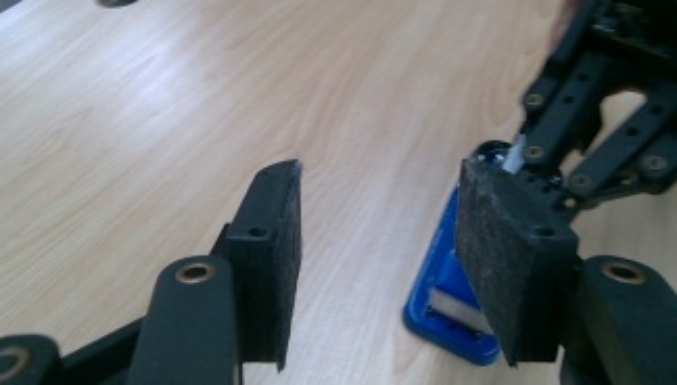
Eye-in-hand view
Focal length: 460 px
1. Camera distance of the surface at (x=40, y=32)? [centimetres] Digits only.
40.0
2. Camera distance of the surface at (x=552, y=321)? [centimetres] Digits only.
7.6
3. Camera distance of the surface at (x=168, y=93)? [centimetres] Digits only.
34.5
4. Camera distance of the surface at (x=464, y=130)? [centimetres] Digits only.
31.3
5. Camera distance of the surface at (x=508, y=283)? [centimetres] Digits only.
7.9
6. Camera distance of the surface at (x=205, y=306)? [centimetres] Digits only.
6.2
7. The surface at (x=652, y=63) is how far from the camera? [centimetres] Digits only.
16.2
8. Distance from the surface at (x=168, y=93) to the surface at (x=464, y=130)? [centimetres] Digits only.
22.4
